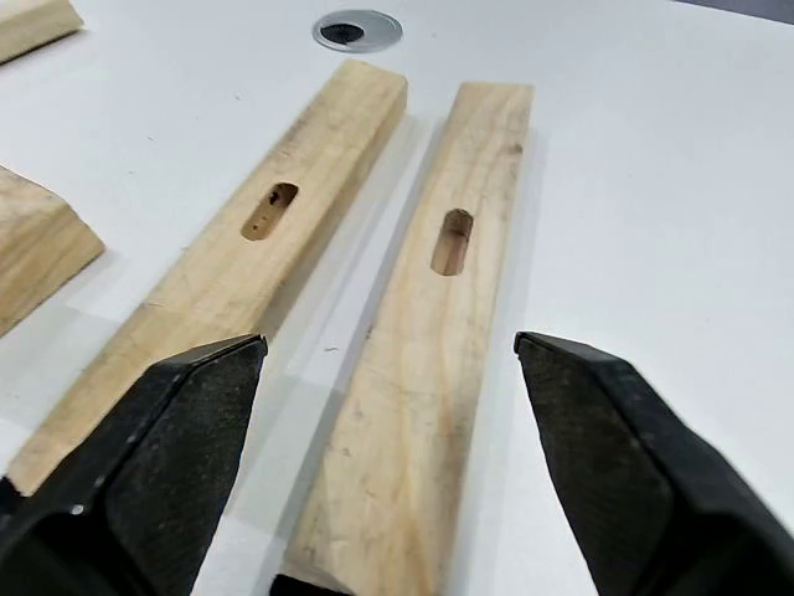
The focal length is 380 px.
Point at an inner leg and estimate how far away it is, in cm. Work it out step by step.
Location: (248, 262)
Edges: (180, 256), (265, 327)
Size in the image = sqrt((265 - 180)**2 + (327 - 256)**2) = 111 px
Real size ~ 3.8 cm
Distance from the camera = focal length * real size / size in the image = 380 * 3.8 / 111 = 13.0 cm
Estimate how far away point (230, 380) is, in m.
0.08
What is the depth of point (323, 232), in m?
0.14
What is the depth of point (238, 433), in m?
0.08
